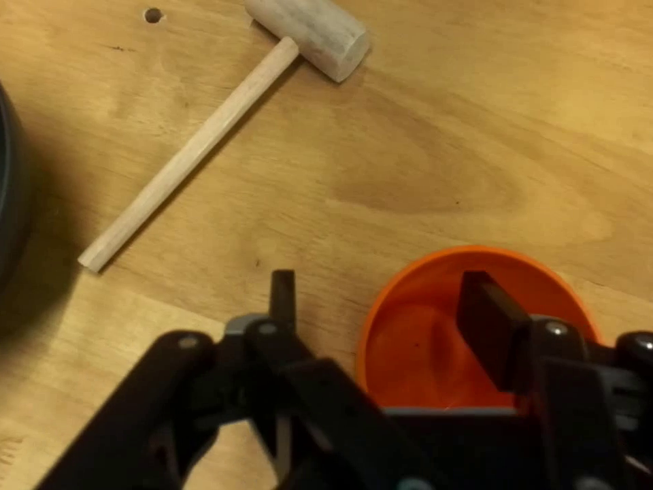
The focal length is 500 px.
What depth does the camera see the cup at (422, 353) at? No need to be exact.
I'd estimate 24 cm.
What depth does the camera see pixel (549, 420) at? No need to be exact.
I'd estimate 9 cm.
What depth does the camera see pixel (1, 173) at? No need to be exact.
I'd estimate 23 cm.
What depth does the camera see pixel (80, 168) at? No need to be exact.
I'd estimate 25 cm.
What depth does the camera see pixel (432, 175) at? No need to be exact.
I'd estimate 26 cm.
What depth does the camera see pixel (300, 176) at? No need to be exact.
I'd estimate 26 cm.
